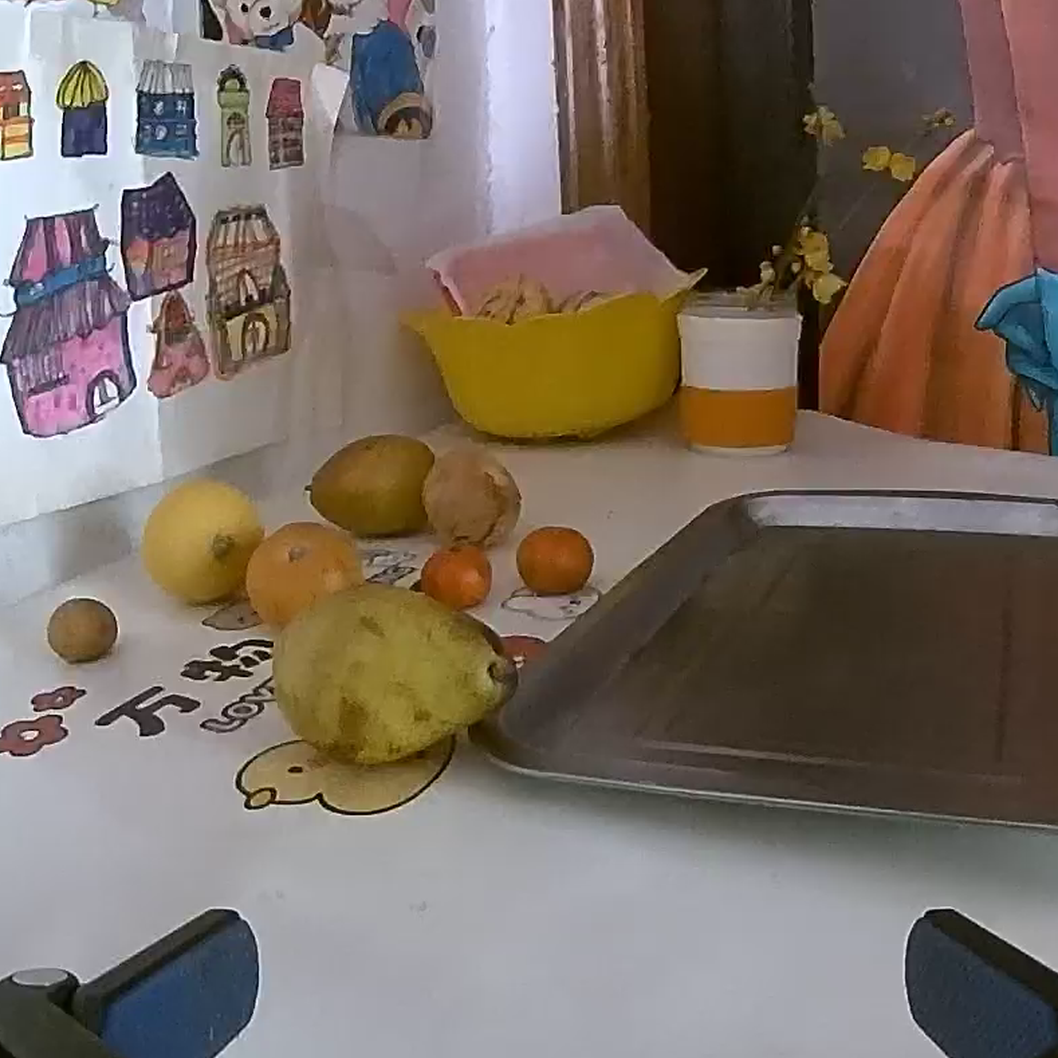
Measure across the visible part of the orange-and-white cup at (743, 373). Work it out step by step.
Physical span ≈ 7.6 cm
Opposite edges: (683, 372), (797, 374)
Span in pixels = √((797 − 683)² + (374 − 372)²) = 114 px
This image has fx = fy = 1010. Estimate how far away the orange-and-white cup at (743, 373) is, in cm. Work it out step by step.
Depth = focal length × physical span / span in pixels = 1010 × 7.6 / 114 = 67.3 cm
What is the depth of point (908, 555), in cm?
45.2
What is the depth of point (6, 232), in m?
0.387
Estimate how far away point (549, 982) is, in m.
0.212
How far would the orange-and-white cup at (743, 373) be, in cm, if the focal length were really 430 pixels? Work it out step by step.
Depth = focal length × physical span / span in pixels = 430 × 7.6 / 114 = 28.7 cm
